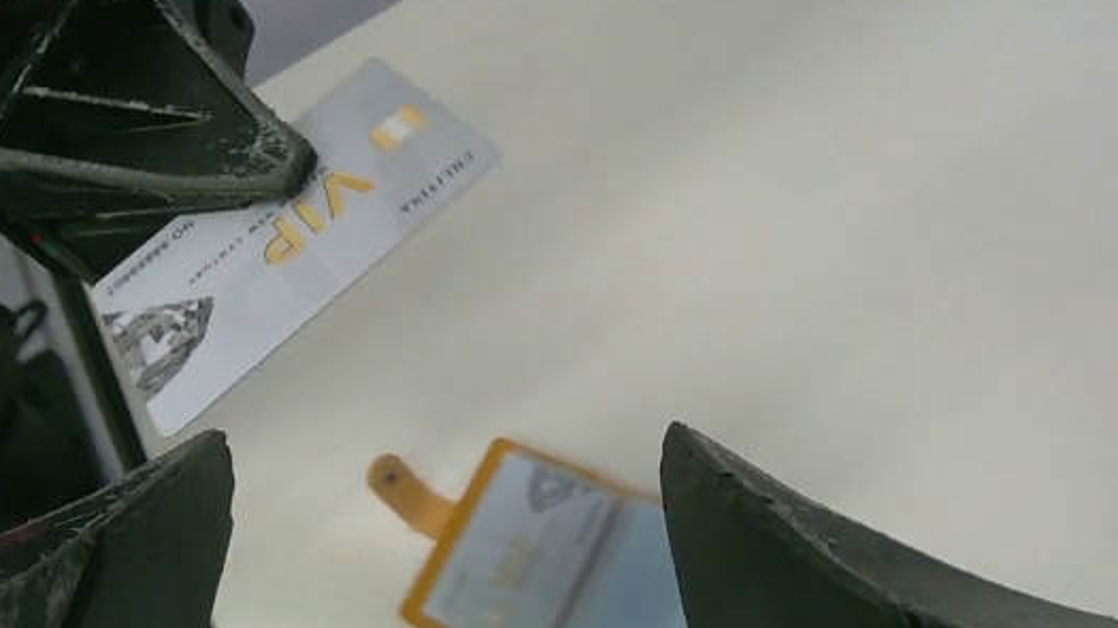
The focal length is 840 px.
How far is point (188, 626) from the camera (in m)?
0.121
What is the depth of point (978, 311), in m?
0.411
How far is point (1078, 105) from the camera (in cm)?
46.7
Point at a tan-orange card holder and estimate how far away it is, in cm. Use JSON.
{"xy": [435, 516], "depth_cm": 42.5}
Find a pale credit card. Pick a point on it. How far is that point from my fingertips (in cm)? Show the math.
Where the fingertips would meet: at (449, 446), depth ≈ 14.9 cm
Pale credit card: at (211, 294), depth ≈ 17.2 cm
Forward = object depth - fingertip depth = 17.2 - 14.9 = 2.3 cm
Right of the fingertips ≈ -5.0 cm
Down from the fingertips ≈ -2.8 cm
Distance = √(forward² + right² + down²) = √(2.3² + (-5.0)² + (-2.8)²) = 6.2 cm
